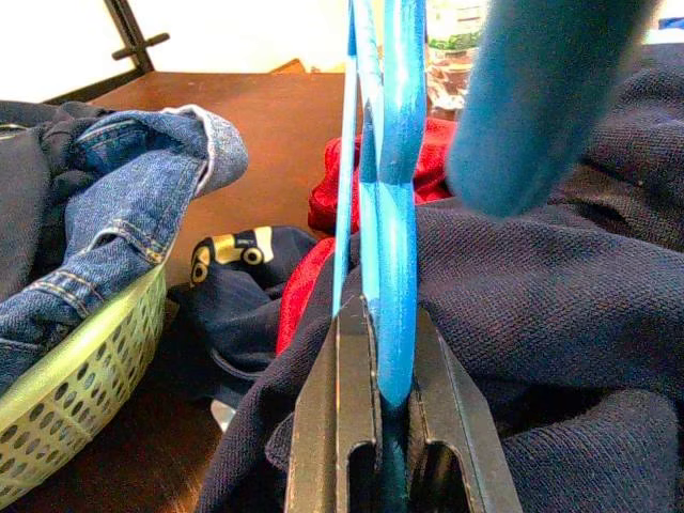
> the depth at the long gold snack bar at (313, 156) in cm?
not in this picture
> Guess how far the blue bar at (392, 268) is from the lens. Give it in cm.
around 6.4cm
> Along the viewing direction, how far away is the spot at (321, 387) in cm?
around 7.1cm
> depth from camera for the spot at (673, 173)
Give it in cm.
around 13.4cm
